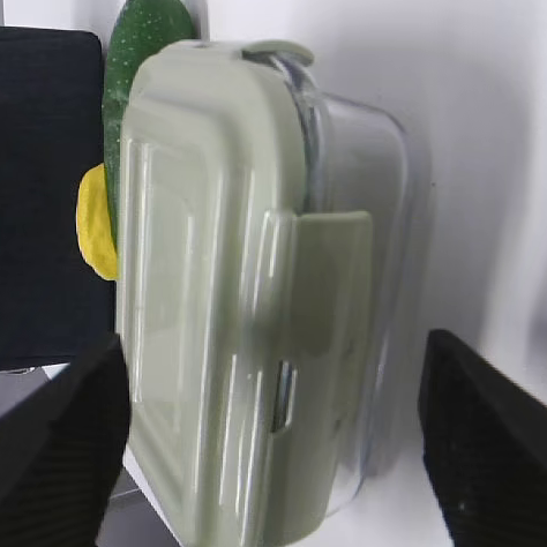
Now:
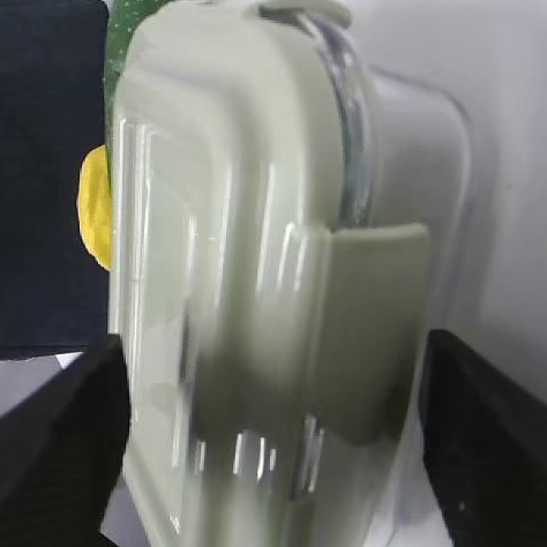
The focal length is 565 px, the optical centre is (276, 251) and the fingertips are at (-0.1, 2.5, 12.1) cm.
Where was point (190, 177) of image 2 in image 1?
[189, 183]
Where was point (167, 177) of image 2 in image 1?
[169, 185]
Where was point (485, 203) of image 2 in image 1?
[423, 202]
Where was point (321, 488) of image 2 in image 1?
[296, 419]
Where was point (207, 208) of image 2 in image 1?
[203, 207]
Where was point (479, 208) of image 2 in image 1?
[418, 206]
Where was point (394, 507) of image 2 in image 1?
[360, 460]
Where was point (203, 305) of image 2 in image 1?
[200, 287]
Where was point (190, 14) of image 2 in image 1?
[187, 55]
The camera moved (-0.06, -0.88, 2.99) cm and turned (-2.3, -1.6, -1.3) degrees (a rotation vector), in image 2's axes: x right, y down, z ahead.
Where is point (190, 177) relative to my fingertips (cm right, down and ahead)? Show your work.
Same point in image 1: (189, 183)
Lens distortion: small
Without the rotation = (189, 183) rotated by (2.3, 1.6, 1.3) degrees = (206, 158)
Parallax in y = 158 − 177 = -19 px
Pixels from centre = 158 − 251 = -93 px
Depth = (focal length × move down − pixels from centre × move ahead) / parallax = (565 × (-0.88) − (-93) × 2.99) / (-19) = (-497.2 − (-278.07)) / (-19) = -219.13 / (-19) = 11.5 cm
Right of the camera = (x − centre x) × depth / focal length = (190 − 276) × 11.5 / 565 = -1.8 cm
Down from the camera = (y − centre y) × depth / focal length = (177 − 251) × 11.5 / 565 = -1.5 cm
Offset = (right, down, depth) − fingertips = (-1.8, -1.5, 11.5) − (-0.1, 2.5, 12.1) = (-1.7, -4.0, -0.6) cm
Would closing now pinch that exact spot? no
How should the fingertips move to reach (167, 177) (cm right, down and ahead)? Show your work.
Same point in image 1: (169, 185)
Lens distortion: small
Without the rotation = (169, 185) rotated by (2.3, 1.6, 1.3) degrees = (186, 160)
Parallax in x = 186 − 167 = 19 px
Pixels from centre = 186 − 276 = -90 px
Depth = (focal length × move right − pixels from centre × move ahead) / parallax = (565 × (-0.06) − (-90) × 2.99) / 19 = (-33.9 − (-269.1)) / 19 = 235.2 / 19 = 12.4 cm
Right of the camera = (x − centre x) × depth / focal length = (167 − 276) × 12.4 / 565 = -2.4 cm
Down from the camera = (y − centre y) × depth / focal length = (177 − 251) × 12.4 / 565 = -1.6 cm
Offset = (right, down, depth) − fingertips = (-2.4, -1.6, 12.4) − (-0.1, 2.5, 12.1) = (-2.3, -4.1, 0.3) cm
Would closing now pinch that exact spot? no
